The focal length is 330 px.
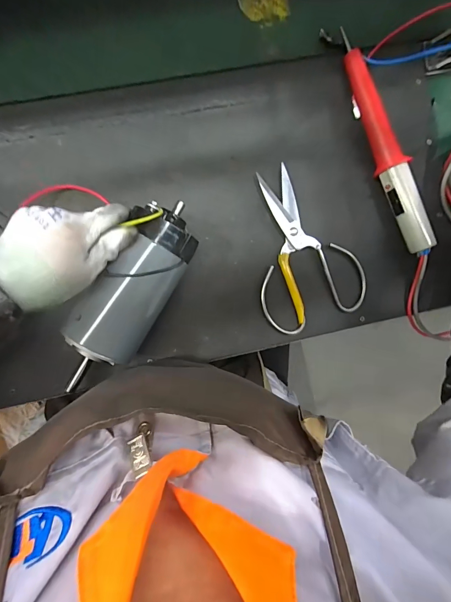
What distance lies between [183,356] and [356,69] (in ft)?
1.312

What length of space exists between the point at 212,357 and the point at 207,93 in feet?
1.056

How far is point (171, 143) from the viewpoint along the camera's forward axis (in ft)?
1.284

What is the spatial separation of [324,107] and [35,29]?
35.7 centimetres

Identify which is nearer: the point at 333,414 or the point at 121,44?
the point at 121,44

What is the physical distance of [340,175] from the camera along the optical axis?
0.407 meters

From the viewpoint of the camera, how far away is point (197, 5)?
1.314ft

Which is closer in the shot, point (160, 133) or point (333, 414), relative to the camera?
point (160, 133)

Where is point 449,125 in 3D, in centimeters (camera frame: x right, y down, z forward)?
(29.4, -23.0, 42.7)

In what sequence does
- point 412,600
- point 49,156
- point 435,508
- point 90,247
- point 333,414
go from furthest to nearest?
point 333,414, point 49,156, point 90,247, point 435,508, point 412,600

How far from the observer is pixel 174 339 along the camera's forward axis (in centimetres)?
40.2

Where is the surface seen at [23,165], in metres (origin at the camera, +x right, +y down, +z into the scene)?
(-0.233, -0.157, 0.376)

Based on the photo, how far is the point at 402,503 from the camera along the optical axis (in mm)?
205

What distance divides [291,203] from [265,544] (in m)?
0.345

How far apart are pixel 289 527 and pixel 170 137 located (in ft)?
1.307

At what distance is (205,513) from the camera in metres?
0.180

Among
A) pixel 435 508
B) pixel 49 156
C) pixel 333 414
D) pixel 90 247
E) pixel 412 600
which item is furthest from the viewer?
pixel 333 414

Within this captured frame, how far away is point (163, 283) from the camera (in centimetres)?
34.8

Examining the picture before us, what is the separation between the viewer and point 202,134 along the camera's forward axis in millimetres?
394

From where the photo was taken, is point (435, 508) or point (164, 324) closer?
point (435, 508)

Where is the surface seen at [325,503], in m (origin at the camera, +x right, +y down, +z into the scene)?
(0.060, 0.120, 0.193)

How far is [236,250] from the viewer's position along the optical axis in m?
0.406

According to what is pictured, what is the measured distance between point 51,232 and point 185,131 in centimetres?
21.5
